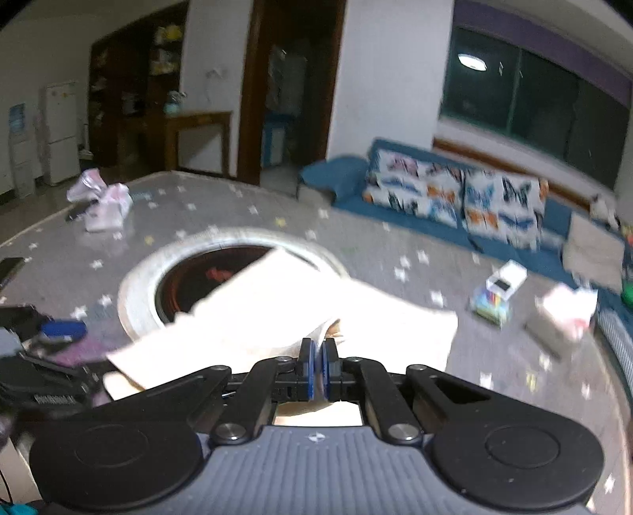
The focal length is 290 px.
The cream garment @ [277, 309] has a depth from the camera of 0.338 m.
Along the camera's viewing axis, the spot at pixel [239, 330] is 0.301 m out.
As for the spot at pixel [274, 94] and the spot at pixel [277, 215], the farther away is the spot at pixel [274, 94].
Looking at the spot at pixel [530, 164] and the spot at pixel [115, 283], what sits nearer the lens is the spot at pixel [115, 283].
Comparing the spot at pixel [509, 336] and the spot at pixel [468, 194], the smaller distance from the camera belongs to the spot at pixel [509, 336].
